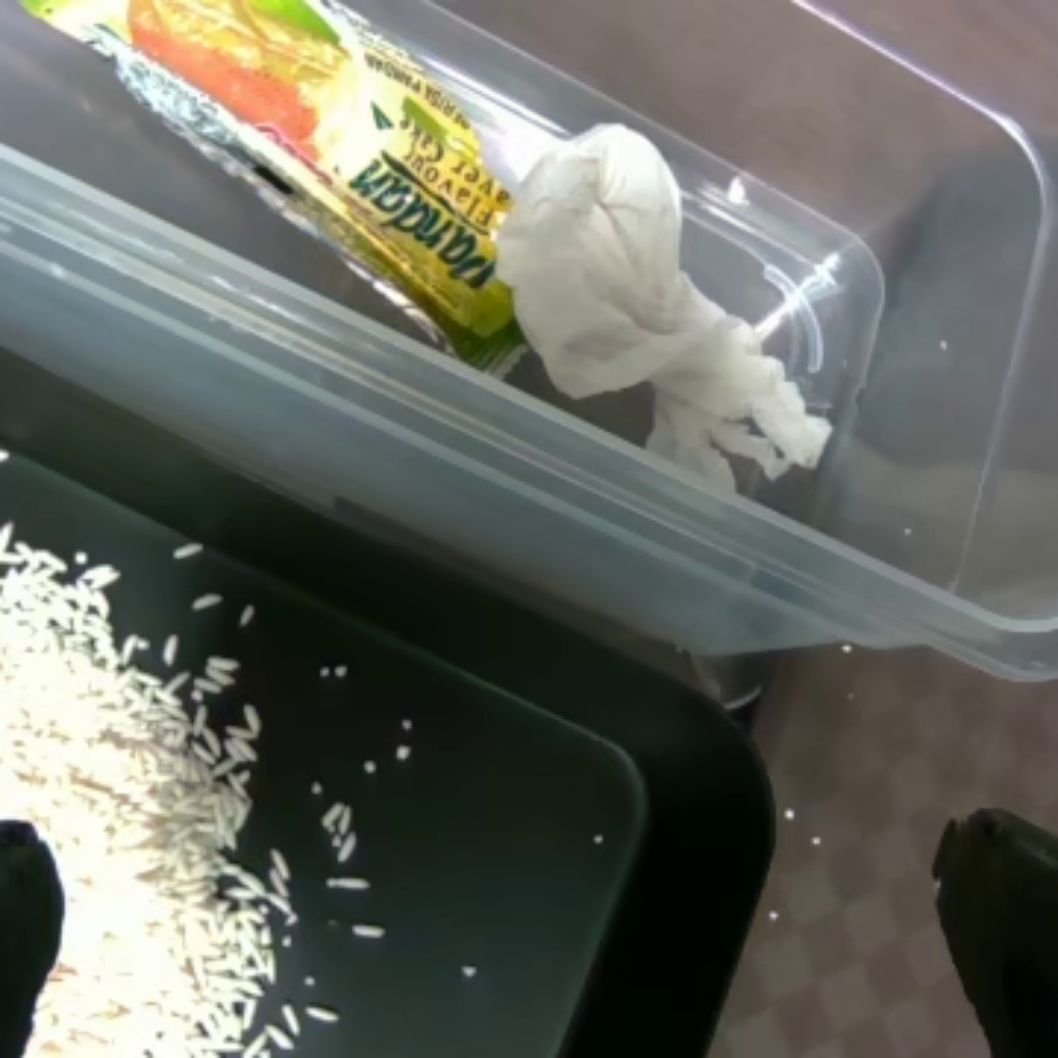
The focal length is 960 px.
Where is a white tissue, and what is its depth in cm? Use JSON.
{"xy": [618, 321], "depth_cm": 19.4}
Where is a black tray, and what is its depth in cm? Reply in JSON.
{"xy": [574, 750], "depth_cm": 22.0}
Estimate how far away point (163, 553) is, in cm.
20.8
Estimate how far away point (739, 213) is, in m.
0.256
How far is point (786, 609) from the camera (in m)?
0.157
